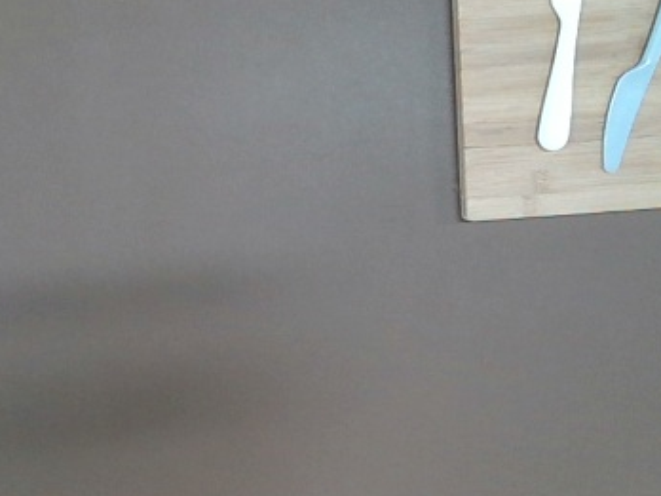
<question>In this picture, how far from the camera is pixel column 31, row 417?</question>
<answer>around 57.1 cm</answer>
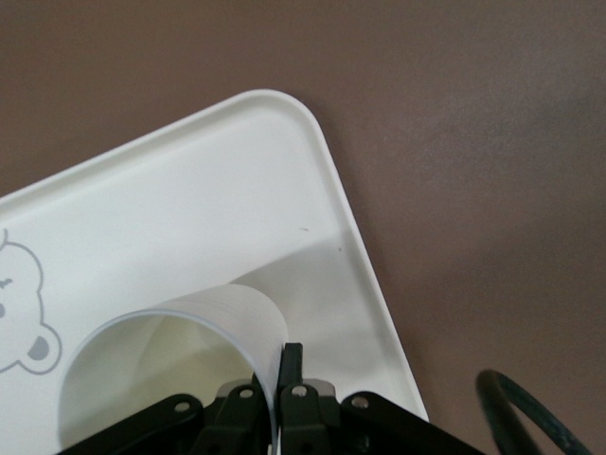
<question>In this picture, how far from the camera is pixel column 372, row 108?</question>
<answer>around 19.7 cm</answer>
